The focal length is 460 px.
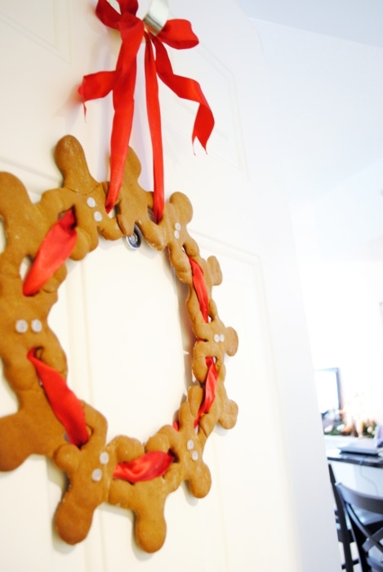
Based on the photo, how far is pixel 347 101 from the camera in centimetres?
215

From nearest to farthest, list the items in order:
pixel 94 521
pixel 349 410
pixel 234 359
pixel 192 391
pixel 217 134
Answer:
pixel 94 521 → pixel 192 391 → pixel 234 359 → pixel 217 134 → pixel 349 410

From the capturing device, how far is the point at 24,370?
367 mm

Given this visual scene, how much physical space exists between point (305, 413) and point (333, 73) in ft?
5.21

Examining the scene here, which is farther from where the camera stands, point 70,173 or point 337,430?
point 337,430

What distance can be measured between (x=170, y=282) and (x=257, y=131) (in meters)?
0.50

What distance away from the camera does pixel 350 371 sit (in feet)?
12.5

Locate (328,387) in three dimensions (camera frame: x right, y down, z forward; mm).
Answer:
(1213, 899, 4082)

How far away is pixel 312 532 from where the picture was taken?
75cm

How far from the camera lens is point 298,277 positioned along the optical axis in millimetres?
928

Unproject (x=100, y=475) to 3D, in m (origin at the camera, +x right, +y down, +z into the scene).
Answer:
(-0.08, 0.16, 0.40)

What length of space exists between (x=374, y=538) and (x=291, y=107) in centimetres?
197

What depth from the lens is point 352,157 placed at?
2.75 meters

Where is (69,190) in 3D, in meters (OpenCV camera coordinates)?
(-0.12, -0.09, 0.45)

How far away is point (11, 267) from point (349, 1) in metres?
1.10

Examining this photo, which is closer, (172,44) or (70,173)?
(70,173)

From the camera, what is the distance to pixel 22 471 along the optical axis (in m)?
0.37

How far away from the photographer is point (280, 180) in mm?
985

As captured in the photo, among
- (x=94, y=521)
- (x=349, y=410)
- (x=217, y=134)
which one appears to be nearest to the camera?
(x=94, y=521)

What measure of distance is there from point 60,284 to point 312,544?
23.9 inches

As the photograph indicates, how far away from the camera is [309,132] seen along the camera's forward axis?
240 centimetres

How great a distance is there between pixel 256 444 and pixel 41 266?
0.44 metres

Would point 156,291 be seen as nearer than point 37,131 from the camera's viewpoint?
No
